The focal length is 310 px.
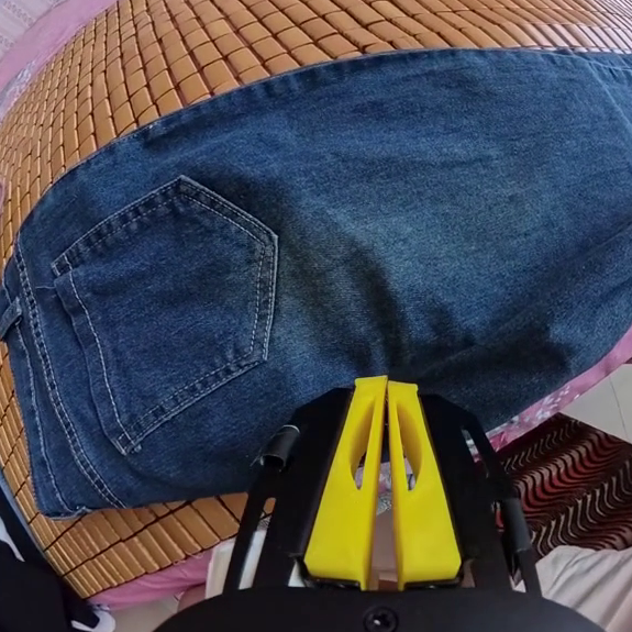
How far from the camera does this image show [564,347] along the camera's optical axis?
152 millimetres

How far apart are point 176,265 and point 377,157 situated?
0.453 feet

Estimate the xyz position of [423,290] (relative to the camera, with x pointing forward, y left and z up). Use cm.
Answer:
(16.3, -5.8, 1.5)

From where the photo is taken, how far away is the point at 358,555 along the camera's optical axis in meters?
0.053

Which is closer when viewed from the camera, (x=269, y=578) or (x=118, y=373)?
(x=269, y=578)

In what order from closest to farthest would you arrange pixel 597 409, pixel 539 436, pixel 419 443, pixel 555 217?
pixel 419 443 → pixel 555 217 → pixel 539 436 → pixel 597 409

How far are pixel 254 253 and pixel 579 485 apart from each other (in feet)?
1.510

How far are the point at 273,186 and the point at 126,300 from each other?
11.7cm

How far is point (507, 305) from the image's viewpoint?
16.5 cm

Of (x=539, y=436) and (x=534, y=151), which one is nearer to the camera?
(x=534, y=151)

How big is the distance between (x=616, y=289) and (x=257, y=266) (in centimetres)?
24.5

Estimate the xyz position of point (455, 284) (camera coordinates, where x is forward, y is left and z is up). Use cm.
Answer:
(16.5, -7.8, 2.0)

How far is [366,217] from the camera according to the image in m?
0.176

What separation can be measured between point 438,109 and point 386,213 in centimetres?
9.7

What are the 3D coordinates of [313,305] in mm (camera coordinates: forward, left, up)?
(180, 1, 6)

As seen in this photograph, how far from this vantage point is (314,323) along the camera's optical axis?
179 millimetres

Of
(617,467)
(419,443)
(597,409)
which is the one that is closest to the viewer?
(419,443)

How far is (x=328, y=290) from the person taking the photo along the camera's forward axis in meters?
0.177

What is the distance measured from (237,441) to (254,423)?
1.7cm

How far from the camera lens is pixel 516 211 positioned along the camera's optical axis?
0.172m

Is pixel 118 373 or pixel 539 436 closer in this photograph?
pixel 118 373

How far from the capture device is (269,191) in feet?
0.596

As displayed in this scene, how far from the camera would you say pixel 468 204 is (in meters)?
0.176
